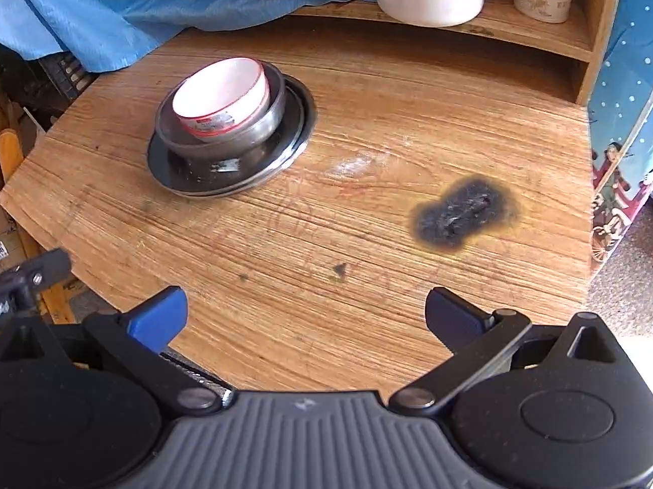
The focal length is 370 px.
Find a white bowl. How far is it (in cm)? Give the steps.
Location: (227, 92)
Edge pixels: (180, 122), (263, 71)
Size in pixels = sqrt((263 - 180)**2 + (122 - 71)**2) = 97 px
True size ~ 8.3 cm
Distance from the camera = focal length * true size / size in pixels = 370 * 8.3 / 97 = 31.7 cm
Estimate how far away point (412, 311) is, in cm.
23.9
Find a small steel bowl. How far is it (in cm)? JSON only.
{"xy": [171, 130], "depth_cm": 31.3}
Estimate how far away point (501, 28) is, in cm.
29.7
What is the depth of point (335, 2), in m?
0.376
